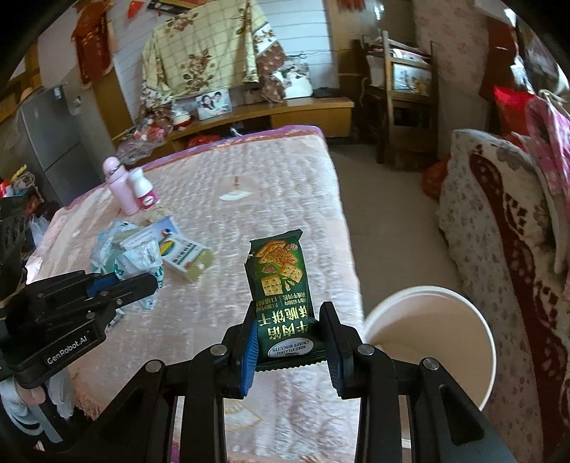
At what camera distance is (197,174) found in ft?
1.77

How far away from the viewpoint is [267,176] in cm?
45.5

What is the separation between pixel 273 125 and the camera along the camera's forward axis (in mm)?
1246

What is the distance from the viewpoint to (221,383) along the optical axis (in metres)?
0.07

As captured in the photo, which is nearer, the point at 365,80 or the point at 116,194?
the point at 116,194

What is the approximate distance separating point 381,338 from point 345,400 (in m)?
0.31

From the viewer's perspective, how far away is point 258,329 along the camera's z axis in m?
0.11

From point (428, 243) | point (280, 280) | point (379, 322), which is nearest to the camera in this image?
point (280, 280)

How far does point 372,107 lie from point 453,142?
0.88 m

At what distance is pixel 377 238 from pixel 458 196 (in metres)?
0.40

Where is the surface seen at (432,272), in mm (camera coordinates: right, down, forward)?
(567, 78, 721)

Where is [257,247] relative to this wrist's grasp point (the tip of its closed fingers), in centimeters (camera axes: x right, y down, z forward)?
(-1.9, -4.0, 0.7)

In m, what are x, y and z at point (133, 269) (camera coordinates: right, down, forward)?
(-0.127, 0.014, 0.150)

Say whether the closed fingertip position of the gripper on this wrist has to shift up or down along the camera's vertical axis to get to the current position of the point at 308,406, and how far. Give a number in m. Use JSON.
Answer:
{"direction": "down", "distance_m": 0.107}

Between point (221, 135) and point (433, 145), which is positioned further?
point (221, 135)

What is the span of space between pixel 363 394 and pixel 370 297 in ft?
2.36

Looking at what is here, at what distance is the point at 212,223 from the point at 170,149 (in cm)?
132.2

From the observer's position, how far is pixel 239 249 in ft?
1.05

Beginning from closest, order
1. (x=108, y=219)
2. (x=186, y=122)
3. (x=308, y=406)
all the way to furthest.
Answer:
1. (x=308, y=406)
2. (x=108, y=219)
3. (x=186, y=122)

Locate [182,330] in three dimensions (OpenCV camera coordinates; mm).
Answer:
(-131, 98, 242)

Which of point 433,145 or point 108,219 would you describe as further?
point 433,145

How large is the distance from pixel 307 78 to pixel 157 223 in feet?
5.04

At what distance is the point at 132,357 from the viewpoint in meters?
0.22

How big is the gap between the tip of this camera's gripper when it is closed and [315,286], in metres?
0.14

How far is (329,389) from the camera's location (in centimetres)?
17.8

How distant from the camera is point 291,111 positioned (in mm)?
1177

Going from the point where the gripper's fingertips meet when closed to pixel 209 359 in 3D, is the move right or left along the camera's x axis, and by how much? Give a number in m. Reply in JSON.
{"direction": "left", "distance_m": 0.030}
